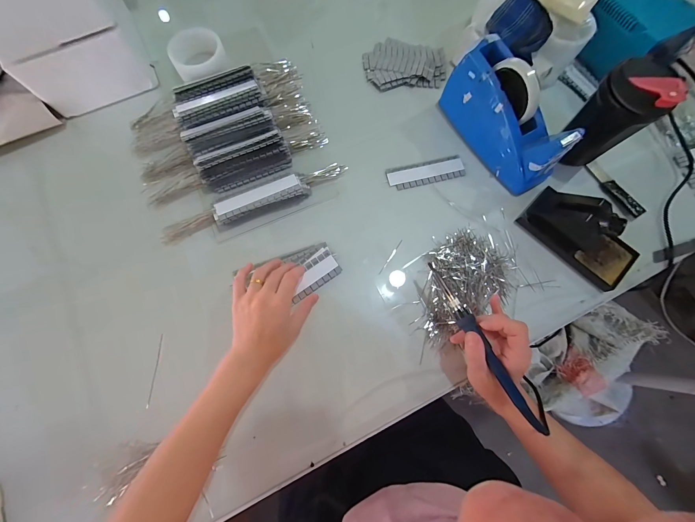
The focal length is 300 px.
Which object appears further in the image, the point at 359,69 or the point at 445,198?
the point at 359,69

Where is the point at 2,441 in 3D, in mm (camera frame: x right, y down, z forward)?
(-673, 353, 576)

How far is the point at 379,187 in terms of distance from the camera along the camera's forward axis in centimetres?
47.4

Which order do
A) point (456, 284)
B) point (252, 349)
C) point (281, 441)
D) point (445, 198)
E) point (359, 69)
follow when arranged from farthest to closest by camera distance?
1. point (359, 69)
2. point (445, 198)
3. point (456, 284)
4. point (281, 441)
5. point (252, 349)

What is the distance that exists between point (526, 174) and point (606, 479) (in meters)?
0.400

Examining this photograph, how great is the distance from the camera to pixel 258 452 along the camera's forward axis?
375 mm

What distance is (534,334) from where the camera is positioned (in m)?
0.441

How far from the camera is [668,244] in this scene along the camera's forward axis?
45.5cm

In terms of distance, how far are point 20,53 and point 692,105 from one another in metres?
1.066

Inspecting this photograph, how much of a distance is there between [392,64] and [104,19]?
0.444m

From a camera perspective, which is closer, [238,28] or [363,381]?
[363,381]

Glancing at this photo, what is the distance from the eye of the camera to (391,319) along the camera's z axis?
0.420m

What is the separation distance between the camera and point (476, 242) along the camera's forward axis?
1.468 feet

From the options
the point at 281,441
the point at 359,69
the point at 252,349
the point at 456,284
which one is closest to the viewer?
the point at 252,349

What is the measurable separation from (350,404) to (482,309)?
226 mm

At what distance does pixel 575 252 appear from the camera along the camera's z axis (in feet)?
1.430

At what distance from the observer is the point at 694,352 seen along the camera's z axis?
1042 millimetres

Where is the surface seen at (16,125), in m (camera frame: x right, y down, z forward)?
(-0.549, -0.225, 0.490)

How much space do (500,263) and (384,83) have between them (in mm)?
366

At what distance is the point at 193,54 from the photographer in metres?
0.500

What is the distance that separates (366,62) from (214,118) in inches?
11.30

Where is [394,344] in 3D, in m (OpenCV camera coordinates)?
(0.065, 0.117, 0.411)

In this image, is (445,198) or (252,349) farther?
(445,198)
